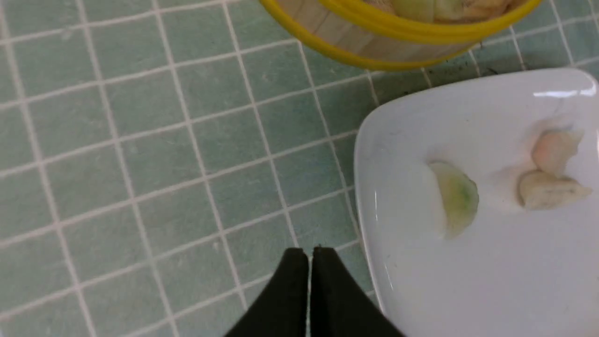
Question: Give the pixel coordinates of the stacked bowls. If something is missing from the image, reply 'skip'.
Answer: skip

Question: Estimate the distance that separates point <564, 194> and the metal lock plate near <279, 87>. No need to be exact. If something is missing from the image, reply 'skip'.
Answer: skip

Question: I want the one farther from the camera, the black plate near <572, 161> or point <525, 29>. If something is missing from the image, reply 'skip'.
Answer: skip

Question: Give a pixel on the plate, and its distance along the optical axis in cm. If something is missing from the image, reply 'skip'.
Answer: <374, 154>, 32 cm

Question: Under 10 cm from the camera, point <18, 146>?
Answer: No.

